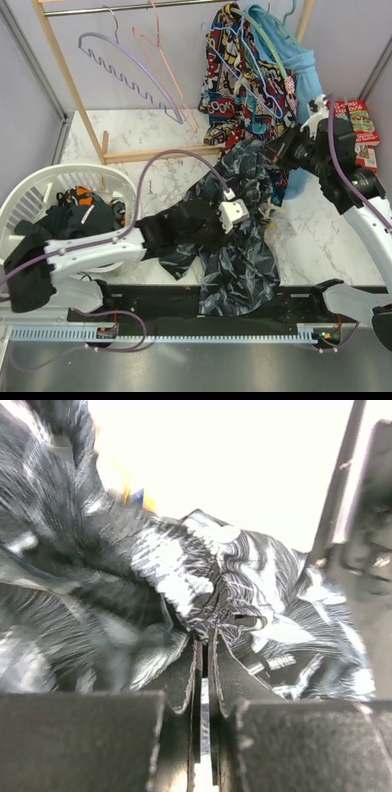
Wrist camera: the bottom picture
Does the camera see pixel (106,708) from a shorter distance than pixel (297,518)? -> yes
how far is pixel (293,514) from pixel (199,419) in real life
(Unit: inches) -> 6.4
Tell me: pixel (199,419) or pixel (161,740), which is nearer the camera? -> pixel (161,740)
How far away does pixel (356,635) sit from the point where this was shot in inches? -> 12.4
